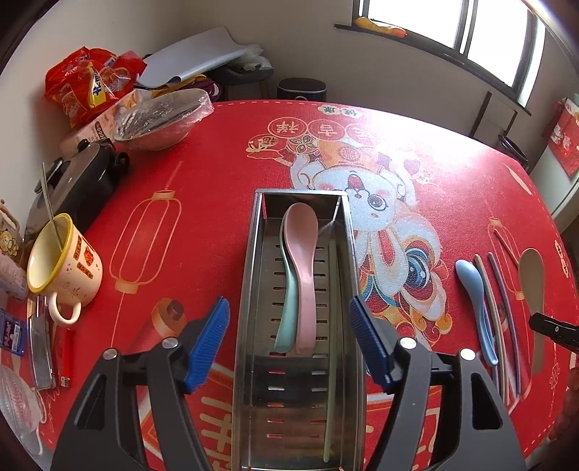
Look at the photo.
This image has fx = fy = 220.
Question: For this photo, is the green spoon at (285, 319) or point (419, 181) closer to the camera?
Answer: The green spoon at (285, 319).

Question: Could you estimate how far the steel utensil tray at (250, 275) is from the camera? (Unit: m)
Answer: Approx. 0.178 m.

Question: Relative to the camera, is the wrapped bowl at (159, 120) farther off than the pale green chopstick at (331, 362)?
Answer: Yes.

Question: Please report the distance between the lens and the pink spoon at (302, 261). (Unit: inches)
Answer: Approx. 7.9 in.

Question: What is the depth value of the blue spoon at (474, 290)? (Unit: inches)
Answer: Approx. 7.5 in.

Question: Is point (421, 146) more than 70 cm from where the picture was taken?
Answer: No.

